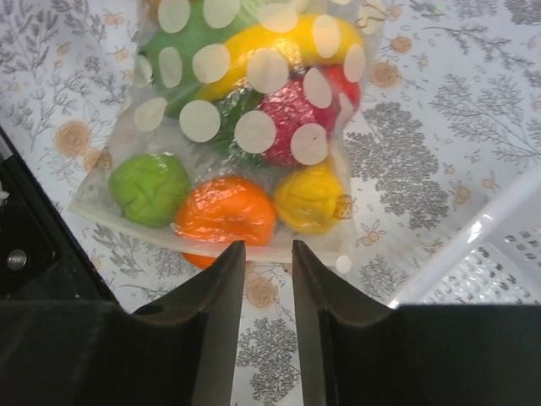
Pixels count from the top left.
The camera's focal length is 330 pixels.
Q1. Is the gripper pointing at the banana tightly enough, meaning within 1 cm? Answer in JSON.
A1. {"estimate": false}

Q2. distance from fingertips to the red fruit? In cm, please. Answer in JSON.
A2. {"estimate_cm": 12.0}

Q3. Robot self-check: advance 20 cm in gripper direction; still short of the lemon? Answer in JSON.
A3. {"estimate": false}

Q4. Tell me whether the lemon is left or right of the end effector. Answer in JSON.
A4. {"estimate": "right"}

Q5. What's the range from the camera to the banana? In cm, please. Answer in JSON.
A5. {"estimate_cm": 22.7}

